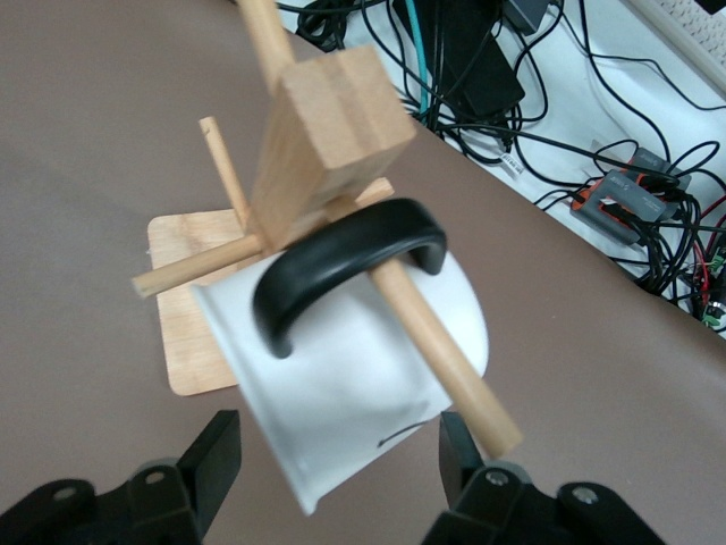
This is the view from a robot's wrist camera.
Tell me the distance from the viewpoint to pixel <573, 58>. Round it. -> 61 cm.
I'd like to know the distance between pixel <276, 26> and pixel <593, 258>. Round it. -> 53 cm.
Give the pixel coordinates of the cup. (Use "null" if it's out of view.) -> <364, 376>
